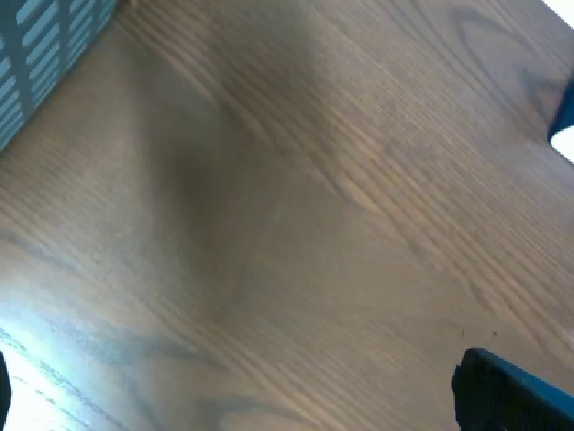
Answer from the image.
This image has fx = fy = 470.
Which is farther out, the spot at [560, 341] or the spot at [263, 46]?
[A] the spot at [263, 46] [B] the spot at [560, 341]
B
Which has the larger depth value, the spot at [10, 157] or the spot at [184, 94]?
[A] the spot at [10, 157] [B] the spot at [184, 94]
B
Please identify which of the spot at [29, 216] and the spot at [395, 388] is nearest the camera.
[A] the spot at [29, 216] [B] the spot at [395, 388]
A
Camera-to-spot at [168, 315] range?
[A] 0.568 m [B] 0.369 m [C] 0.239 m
B
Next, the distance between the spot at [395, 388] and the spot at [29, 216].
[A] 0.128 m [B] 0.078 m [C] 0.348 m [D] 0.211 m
C
